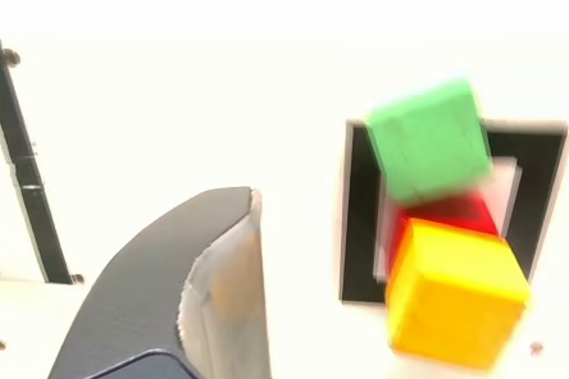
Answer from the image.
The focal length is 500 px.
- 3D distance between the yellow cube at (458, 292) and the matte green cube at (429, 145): 6.0 cm
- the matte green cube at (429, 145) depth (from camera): 19.9 cm
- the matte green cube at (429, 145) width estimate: 4.1 cm
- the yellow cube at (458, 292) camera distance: 18.1 cm
